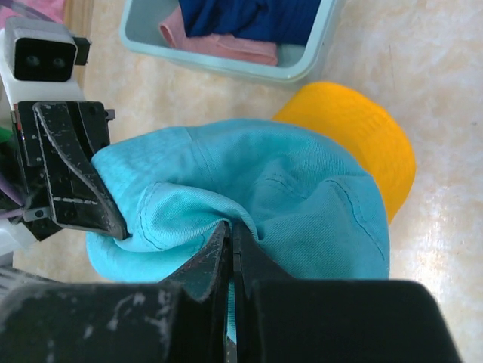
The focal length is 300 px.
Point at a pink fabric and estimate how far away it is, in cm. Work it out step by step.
Pixel: (227, 45)
Opposite edges: (162, 21), (273, 64)
Size in the image = √((273 − 162)² + (64 − 21)²) = 119 px
True size ≈ 18.6 cm
Depth = focal length × true size / size in the image = 300 × 18.6 / 119 = 46.9 cm
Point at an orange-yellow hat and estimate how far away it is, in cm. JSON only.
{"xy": [333, 110], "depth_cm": 30.6}
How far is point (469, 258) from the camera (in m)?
0.373
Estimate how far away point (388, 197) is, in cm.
28.2
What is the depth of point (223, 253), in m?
0.100
